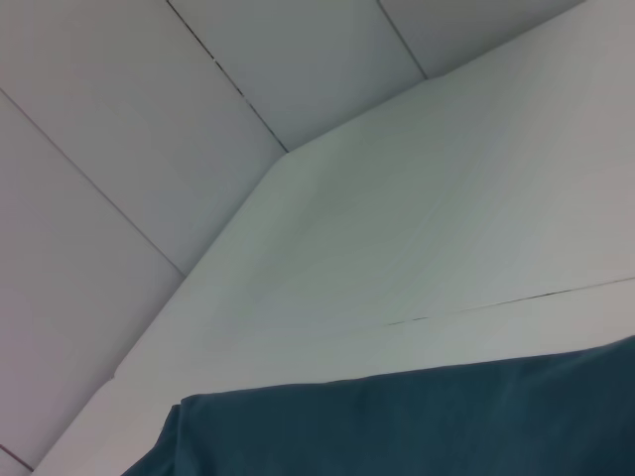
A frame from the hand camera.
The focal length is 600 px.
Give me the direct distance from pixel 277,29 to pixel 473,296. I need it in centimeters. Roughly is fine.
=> The distance of pixel 277,29 from pixel 473,296 is about 75 cm.
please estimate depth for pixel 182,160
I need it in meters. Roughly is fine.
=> The distance from the camera to pixel 182,160 is 1.10 m.
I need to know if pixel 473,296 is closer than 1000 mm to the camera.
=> Yes
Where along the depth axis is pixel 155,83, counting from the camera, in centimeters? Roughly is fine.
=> Pixel 155,83 has a depth from the camera of 108 cm.
